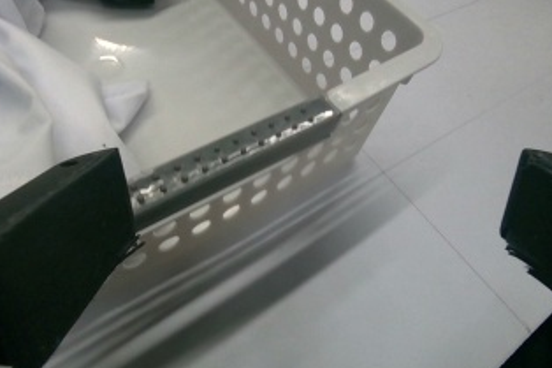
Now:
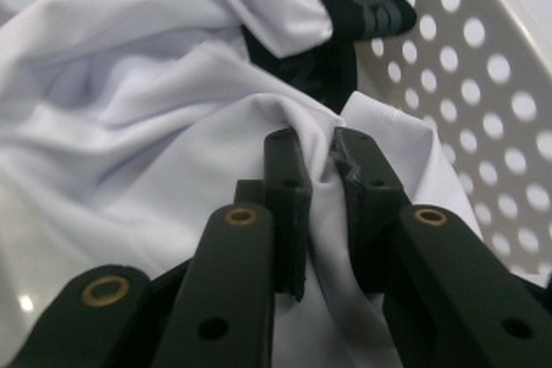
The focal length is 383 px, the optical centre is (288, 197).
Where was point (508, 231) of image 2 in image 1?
out of view
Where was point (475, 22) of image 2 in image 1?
out of view
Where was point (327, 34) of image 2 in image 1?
out of view
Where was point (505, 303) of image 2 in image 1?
on the gripper
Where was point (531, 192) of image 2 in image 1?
out of view
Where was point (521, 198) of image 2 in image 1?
out of view
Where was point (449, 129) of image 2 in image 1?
out of view
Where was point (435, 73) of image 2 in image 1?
out of view
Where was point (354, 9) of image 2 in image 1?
out of view
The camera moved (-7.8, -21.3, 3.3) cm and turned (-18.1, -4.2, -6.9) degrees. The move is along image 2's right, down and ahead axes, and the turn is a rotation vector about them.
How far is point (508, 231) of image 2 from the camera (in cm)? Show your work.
Same point in image 1: out of view, so can't triangulate
Depth by eye ≈ 15.5 cm
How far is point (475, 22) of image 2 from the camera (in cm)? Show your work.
Same point in image 1: out of view, so can't triangulate
Depth by eye ≈ 12.6 cm
